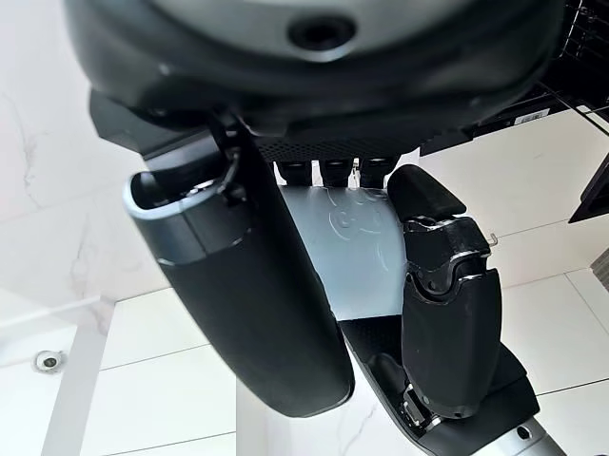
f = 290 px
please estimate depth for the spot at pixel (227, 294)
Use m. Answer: approximately 0.068 meters
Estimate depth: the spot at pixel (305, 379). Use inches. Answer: approximately 3.4 inches
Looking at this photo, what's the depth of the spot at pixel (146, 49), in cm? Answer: approximately 4.4 centimeters
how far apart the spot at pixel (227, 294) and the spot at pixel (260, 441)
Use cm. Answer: approximately 101.1 centimeters
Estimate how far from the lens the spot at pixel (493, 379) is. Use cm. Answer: approximately 14.8 centimeters
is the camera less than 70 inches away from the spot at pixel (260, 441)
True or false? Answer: true
